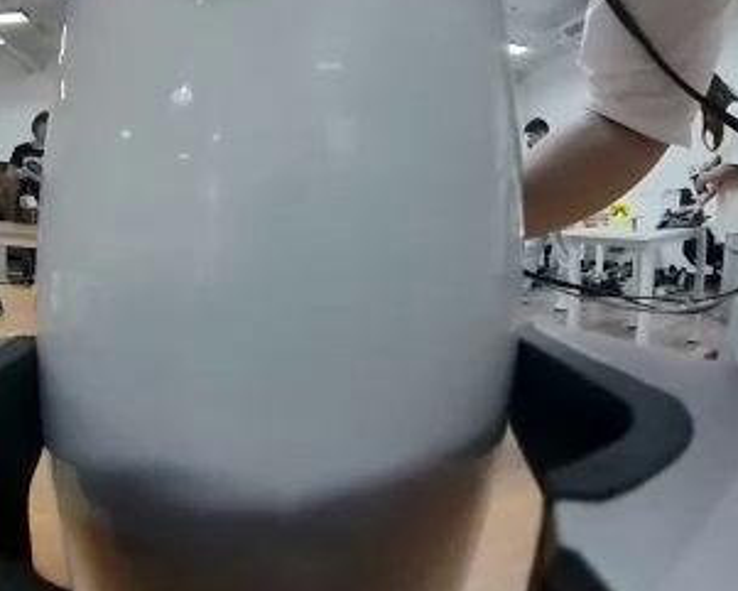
The point at 582,1 sits 352cm from the camera.
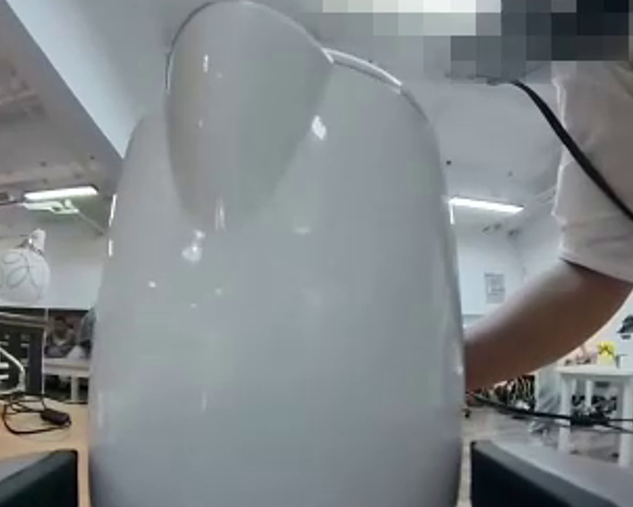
The point at 105,99 sits 183cm from the camera.
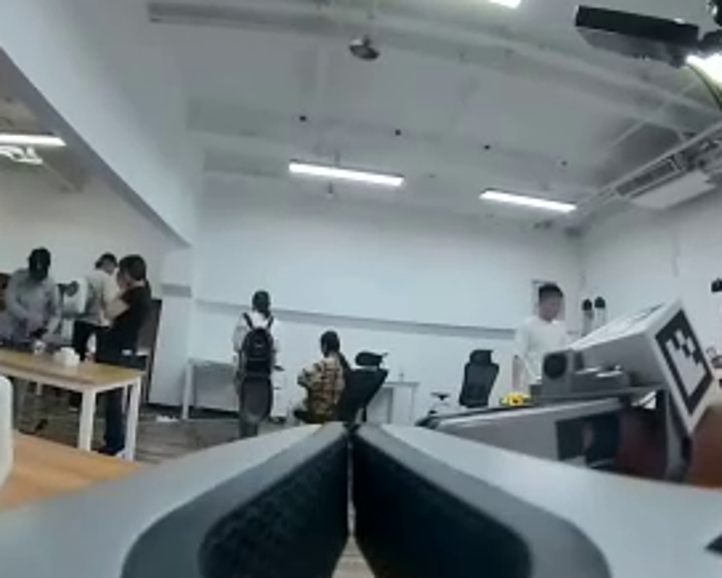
The point at 359,46 sits 213cm from the camera.
